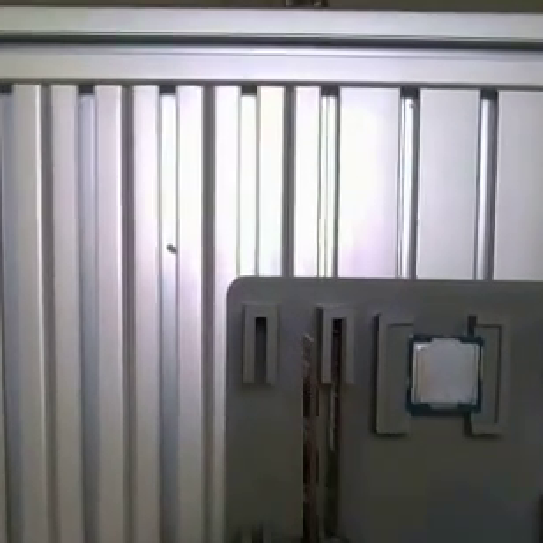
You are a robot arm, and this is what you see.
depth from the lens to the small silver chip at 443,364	13.1 inches.
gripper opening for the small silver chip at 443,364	1.3 inches.
